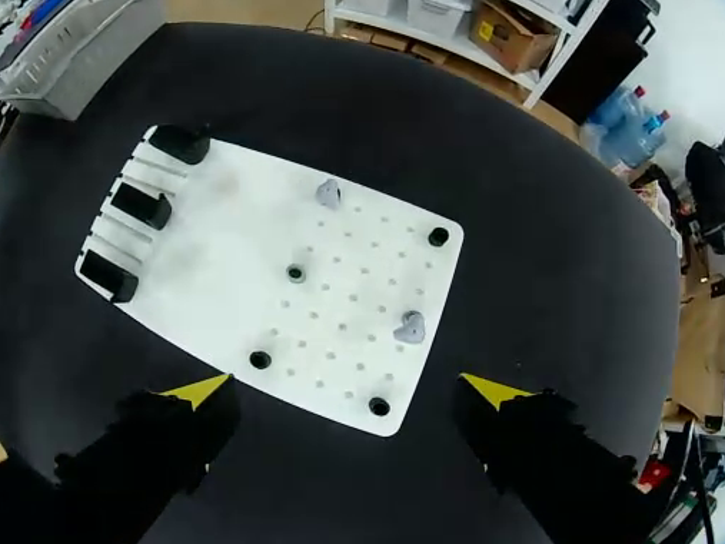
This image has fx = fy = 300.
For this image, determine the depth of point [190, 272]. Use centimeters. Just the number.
19.0
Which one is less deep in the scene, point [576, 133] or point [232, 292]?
point [232, 292]
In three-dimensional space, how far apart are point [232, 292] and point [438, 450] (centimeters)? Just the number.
18.2
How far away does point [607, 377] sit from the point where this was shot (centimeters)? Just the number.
20.8
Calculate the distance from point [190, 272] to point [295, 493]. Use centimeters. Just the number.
17.4
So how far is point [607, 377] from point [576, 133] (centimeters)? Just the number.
172.9
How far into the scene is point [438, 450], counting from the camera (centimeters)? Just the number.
18.4
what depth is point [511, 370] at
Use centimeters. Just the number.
20.2
